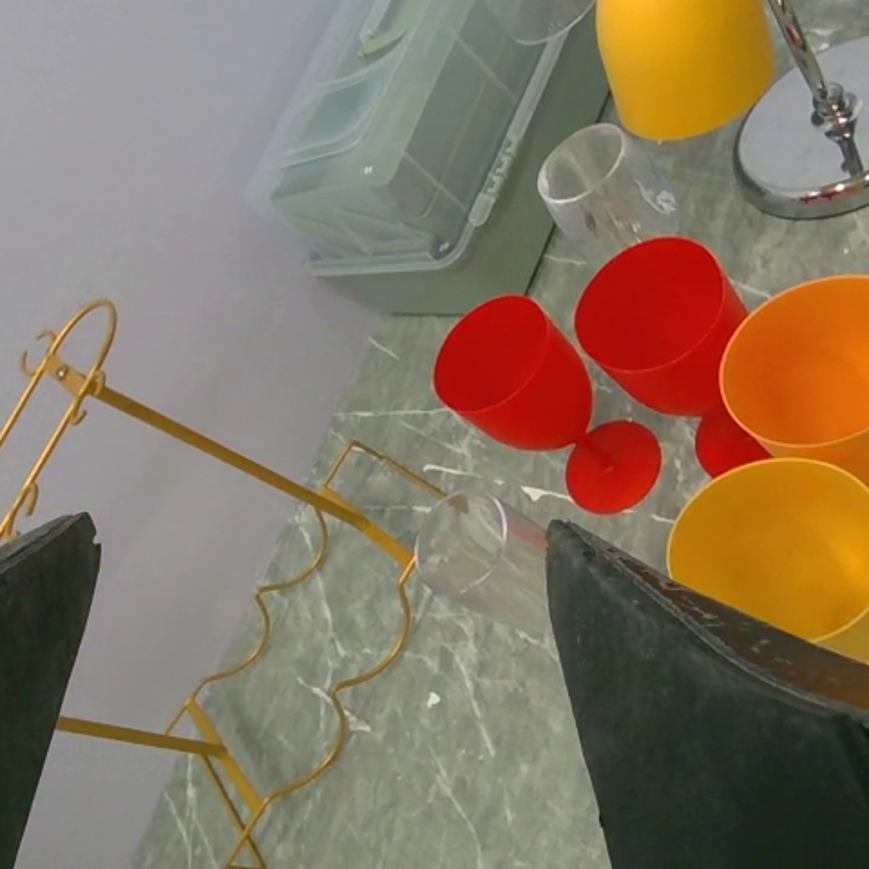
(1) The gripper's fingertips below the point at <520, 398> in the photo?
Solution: yes
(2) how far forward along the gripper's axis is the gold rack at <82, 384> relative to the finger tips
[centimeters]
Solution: 24.1cm
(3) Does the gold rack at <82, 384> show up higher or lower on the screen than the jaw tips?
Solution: higher
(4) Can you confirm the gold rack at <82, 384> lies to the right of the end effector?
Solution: no
